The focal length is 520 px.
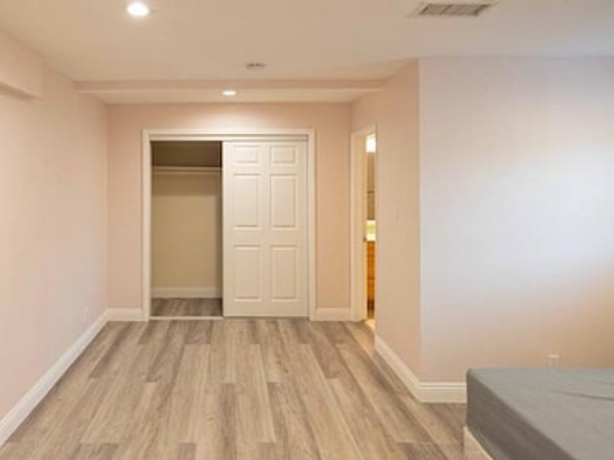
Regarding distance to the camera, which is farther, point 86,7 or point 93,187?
point 93,187

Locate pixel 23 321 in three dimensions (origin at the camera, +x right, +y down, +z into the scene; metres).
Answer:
(-1.82, 0.59, 3.05)

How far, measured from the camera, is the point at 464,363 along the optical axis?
3807 mm

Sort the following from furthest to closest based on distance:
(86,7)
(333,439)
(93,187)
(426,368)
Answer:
(93,187) → (426,368) → (333,439) → (86,7)

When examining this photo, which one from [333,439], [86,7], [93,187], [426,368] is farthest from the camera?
[93,187]

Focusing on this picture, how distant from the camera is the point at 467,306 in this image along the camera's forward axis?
150 inches

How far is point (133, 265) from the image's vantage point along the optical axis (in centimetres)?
552

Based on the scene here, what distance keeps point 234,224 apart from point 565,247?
3263mm

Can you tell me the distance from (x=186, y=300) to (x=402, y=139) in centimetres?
401

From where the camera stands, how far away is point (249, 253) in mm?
5920

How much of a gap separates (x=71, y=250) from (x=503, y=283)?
11.0 ft

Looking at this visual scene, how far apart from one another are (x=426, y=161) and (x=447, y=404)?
1674 millimetres

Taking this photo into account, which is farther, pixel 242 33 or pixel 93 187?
pixel 93 187

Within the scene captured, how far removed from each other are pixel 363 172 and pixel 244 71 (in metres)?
2.15

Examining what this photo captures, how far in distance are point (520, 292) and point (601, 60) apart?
5.35 ft

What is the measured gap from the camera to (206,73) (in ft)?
13.3

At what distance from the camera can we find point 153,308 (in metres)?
6.31

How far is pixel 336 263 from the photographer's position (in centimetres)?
595

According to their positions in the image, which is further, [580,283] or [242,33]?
[580,283]

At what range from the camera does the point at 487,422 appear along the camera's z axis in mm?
2388

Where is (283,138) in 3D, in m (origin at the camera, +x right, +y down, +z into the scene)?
(-0.29, -1.01, 5.91)

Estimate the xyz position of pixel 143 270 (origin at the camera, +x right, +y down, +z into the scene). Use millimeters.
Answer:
(-1833, 450, 5532)

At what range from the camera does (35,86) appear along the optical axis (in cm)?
319
